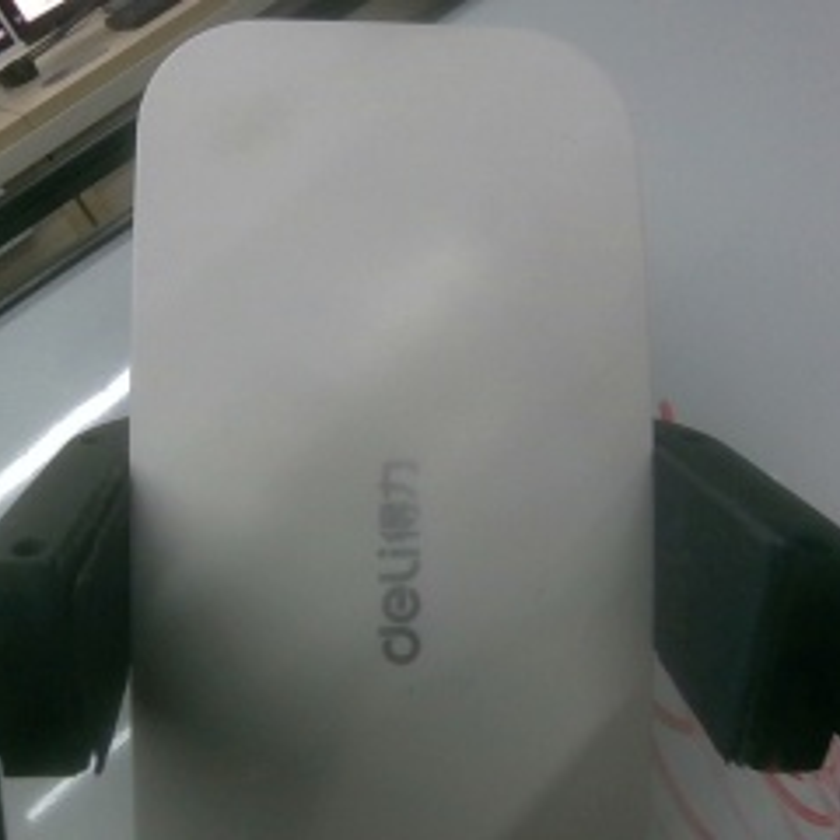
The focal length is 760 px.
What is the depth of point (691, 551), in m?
0.08
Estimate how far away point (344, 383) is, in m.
0.09
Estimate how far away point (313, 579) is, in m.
0.09
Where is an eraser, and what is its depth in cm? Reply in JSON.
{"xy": [393, 435], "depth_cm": 8.8}
